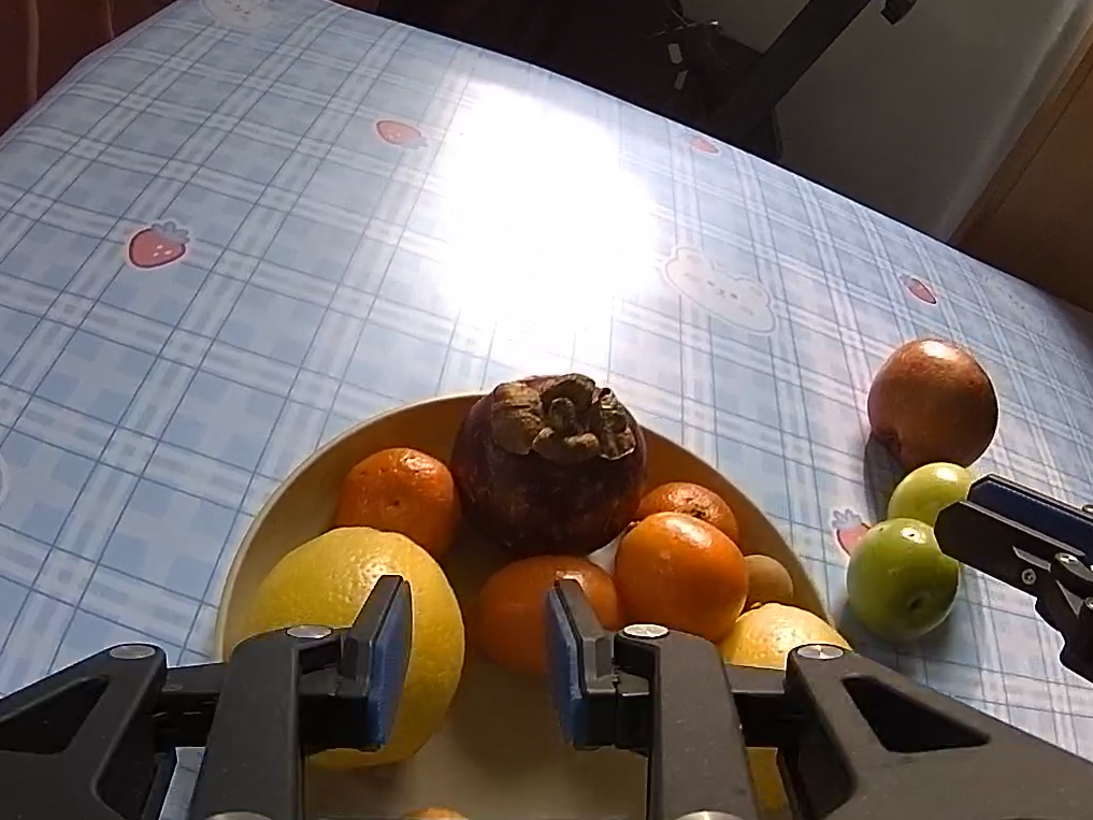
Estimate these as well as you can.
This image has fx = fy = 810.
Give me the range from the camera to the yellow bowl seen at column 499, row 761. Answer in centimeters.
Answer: 21.2
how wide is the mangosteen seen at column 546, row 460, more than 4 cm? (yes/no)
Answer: yes
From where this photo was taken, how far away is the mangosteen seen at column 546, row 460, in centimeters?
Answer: 22.4
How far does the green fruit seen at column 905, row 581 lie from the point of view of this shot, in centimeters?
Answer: 25.8
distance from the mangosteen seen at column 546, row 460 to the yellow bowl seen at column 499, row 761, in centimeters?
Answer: 8.7
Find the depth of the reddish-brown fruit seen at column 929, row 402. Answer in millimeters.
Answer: 318
